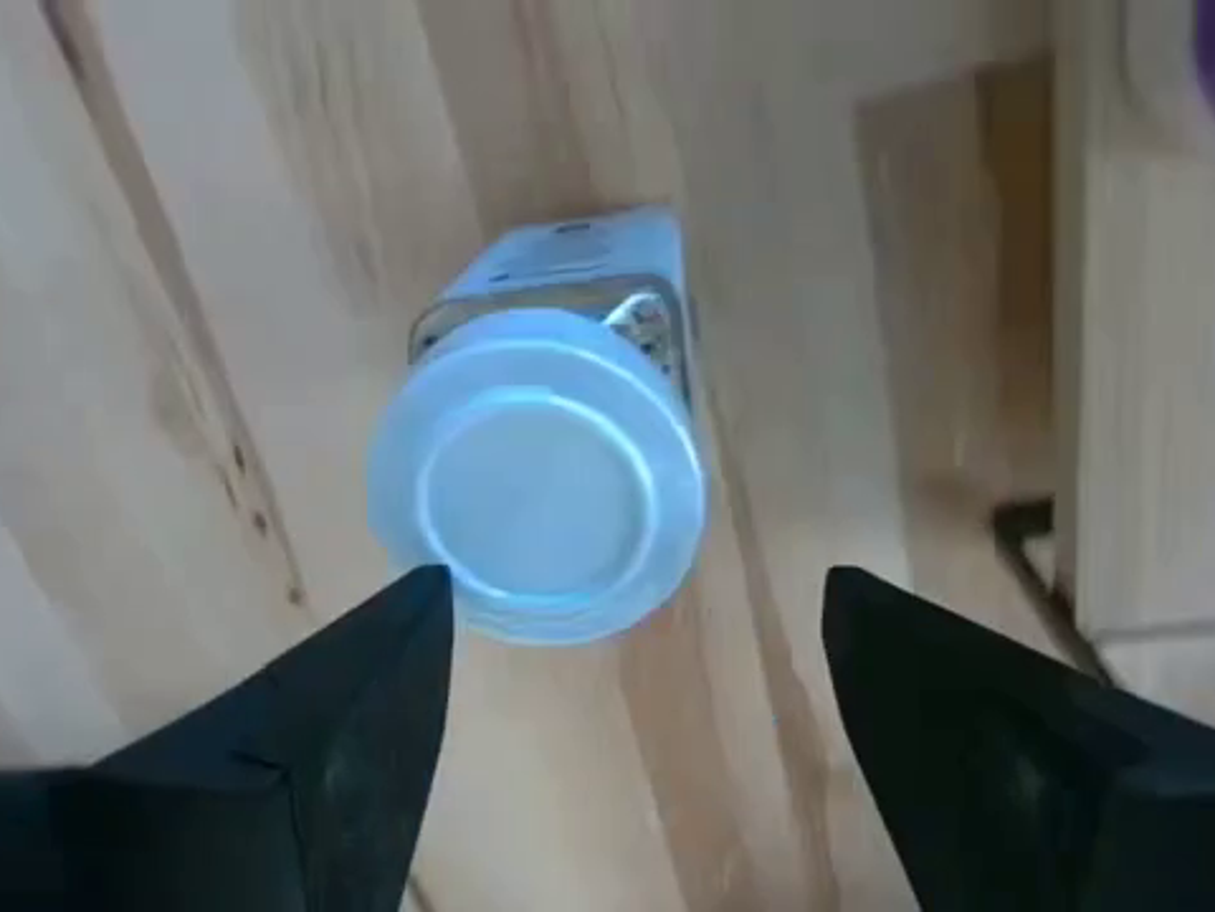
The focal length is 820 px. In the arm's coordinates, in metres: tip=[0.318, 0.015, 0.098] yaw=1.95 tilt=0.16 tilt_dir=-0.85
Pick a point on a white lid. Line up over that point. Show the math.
White lid: at (537, 495)
Spot straight below the gripper: (644, 599)
Offset right in the image ~ -0.013 m
Offset up in the image ~ 0.015 m
Image right, in the arm's axes = (cos(yaw), sin(yaw)) = (cos(1.95), sin(1.95)) = (-0.370, 0.929)
Image up, in the arm's axes = (-sin(yaw), cos(yaw)) = (-0.929, -0.370)
Move = offset right * image right + offset up * image up = -0.013 * (-0.370, 0.929) + 0.015 * (-0.929, -0.370) = (-0.009, -0.018) m
Target = tip + move = (0.318, 0.015) + (-0.009, -0.018) = (0.309, -0.003) m
Distance to move = sqrt((-0.009)**2 + (-0.018)**2) = 0.02012 m
Lined up to begin with (within 0.02 m)? 0.02012 >= 0.02, so no
